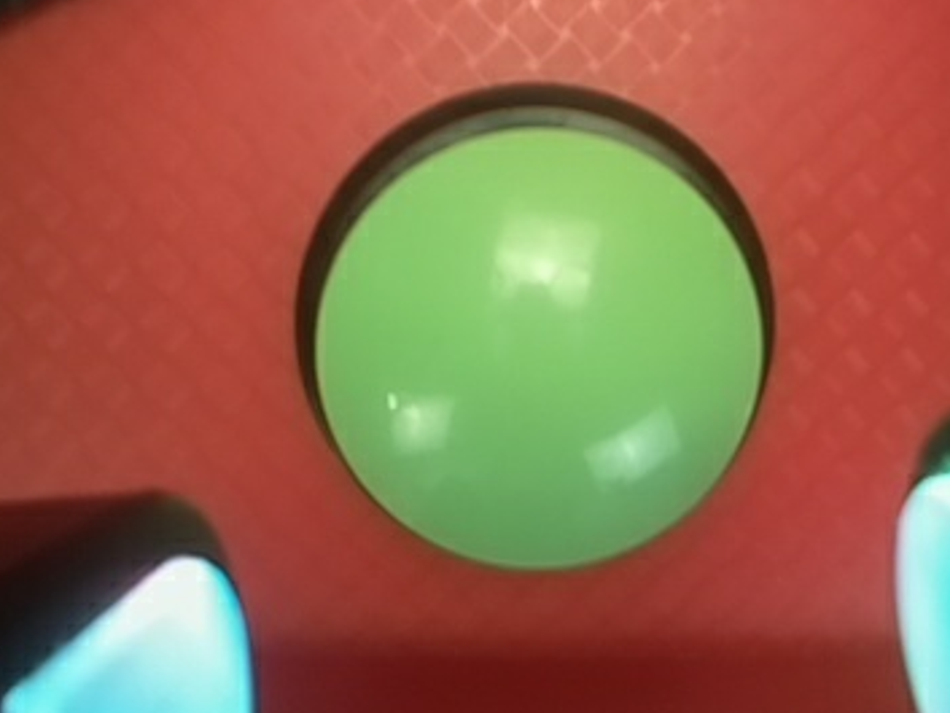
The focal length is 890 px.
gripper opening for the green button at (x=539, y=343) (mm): 71
